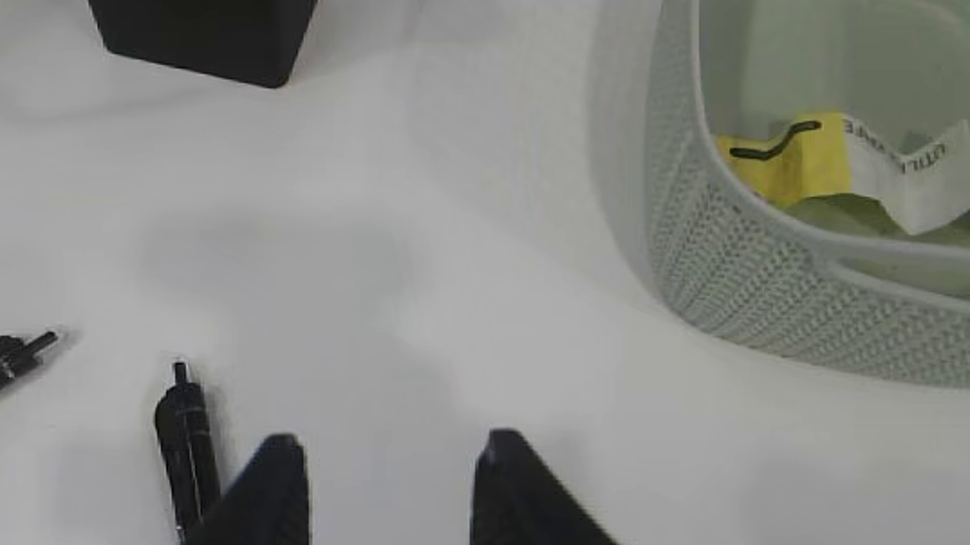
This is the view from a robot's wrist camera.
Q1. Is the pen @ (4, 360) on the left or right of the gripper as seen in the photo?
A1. left

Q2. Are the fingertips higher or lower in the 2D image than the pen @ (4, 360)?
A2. lower

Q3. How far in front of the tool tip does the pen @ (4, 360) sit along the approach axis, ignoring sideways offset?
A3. ~148 millimeters

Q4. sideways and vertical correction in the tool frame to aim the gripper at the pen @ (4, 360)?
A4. 118 millimeters left, then 68 millimeters down

